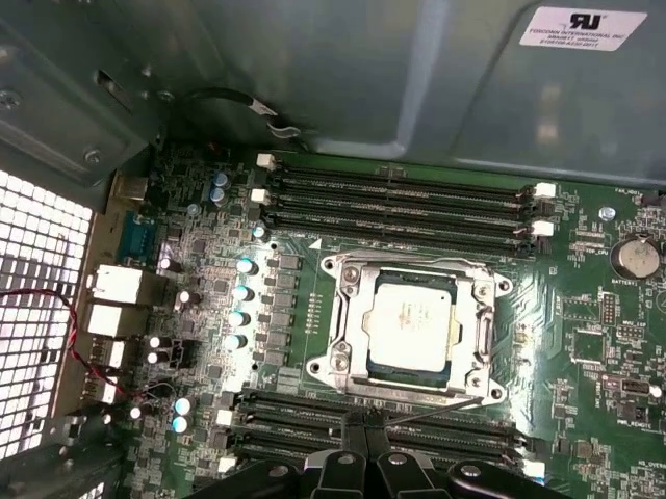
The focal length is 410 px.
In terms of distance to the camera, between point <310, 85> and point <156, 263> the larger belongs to point <156, 263>.
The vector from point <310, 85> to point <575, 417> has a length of 21 centimetres.
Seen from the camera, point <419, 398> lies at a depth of 21 centimetres.
